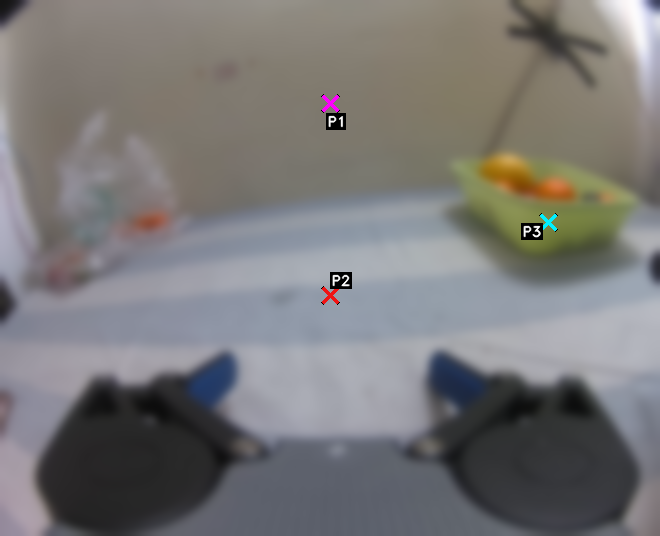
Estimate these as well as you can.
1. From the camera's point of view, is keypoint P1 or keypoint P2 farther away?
keypoint P1
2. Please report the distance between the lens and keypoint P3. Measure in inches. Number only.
7.5
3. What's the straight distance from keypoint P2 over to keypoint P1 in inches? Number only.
11.7
